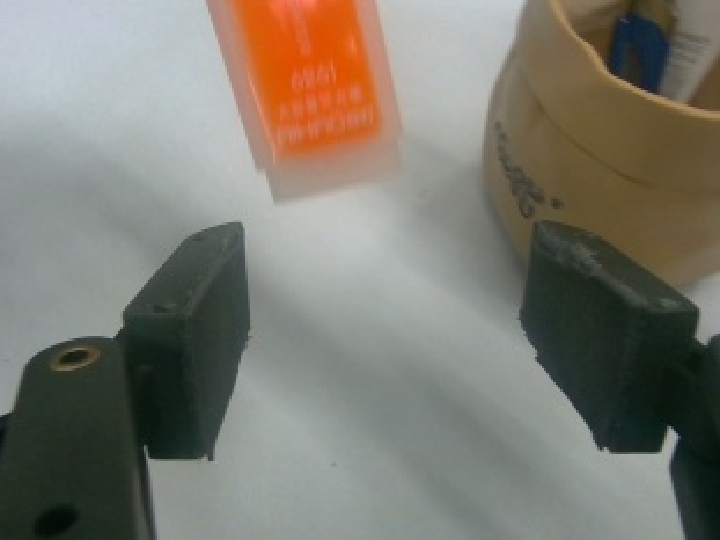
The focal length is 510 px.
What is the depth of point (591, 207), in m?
0.117
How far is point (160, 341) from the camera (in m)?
0.071
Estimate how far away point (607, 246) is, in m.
0.088
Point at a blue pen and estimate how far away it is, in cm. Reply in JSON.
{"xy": [642, 31], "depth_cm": 11.7}
